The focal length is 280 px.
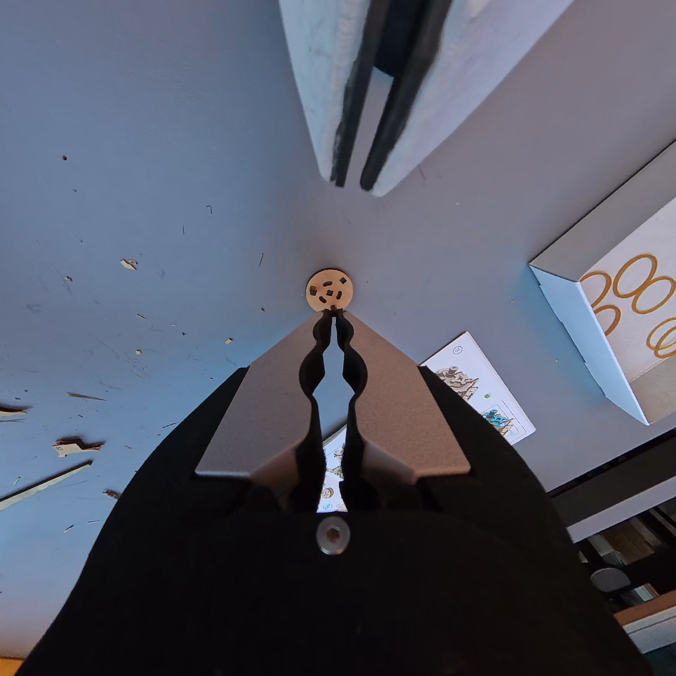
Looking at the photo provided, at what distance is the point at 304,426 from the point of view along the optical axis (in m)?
0.075

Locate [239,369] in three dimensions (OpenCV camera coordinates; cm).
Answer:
(-3.3, 1.1, 9.5)

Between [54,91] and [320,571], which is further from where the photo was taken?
[54,91]

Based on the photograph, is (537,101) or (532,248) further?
(532,248)

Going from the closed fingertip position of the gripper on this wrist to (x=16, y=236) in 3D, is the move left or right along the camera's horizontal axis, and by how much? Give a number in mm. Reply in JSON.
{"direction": "left", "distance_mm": 136}

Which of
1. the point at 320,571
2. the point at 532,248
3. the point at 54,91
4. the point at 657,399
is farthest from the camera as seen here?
the point at 657,399

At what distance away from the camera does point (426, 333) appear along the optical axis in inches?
7.15

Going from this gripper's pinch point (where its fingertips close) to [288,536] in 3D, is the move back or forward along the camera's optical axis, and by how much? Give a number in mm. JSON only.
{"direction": "back", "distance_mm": 103}

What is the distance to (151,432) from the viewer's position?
0.186 meters

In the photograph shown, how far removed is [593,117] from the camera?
134 millimetres

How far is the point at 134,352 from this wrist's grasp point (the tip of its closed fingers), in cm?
11.3

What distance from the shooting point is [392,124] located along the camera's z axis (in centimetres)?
4.3

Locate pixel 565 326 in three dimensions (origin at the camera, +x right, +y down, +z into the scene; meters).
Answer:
(0.154, -0.008, 0.192)

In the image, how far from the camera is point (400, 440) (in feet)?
0.235

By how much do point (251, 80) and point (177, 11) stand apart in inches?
1.10

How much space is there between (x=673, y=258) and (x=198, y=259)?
28.6cm

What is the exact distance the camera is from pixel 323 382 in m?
0.188

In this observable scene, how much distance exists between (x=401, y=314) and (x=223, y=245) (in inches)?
4.11

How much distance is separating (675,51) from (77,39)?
242mm

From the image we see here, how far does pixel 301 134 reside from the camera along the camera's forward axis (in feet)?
0.394

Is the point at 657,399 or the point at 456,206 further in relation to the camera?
the point at 657,399

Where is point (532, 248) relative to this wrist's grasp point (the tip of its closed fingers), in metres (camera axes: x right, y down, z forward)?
(0.113, -0.039, 0.010)

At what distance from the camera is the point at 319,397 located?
19.4 cm

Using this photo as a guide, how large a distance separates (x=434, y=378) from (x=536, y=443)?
243 millimetres

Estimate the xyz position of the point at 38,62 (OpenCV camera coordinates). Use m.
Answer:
(-0.104, -0.095, 0.098)

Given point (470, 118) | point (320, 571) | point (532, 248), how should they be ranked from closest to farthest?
point (320, 571) < point (470, 118) < point (532, 248)

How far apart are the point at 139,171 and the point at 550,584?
176 mm
